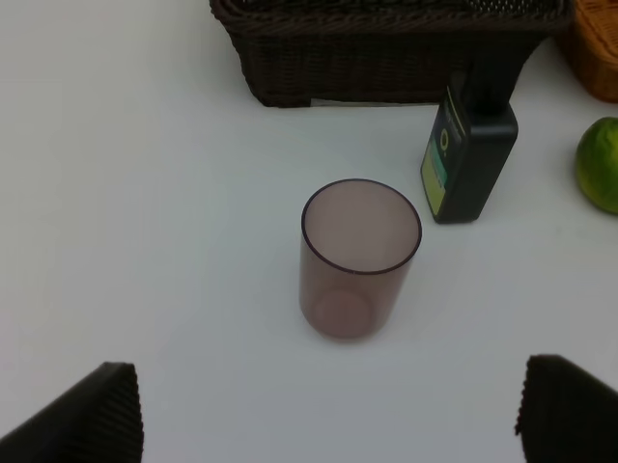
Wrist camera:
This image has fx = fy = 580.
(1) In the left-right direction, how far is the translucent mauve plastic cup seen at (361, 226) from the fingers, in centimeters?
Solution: 2.9 centimeters to the right
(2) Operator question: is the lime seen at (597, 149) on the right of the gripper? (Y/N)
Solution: Y
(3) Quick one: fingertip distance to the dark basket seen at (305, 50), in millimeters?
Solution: 410 millimeters
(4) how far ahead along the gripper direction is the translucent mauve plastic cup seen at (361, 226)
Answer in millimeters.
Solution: 253 millimeters
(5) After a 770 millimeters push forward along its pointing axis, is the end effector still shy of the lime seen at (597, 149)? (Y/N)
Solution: N
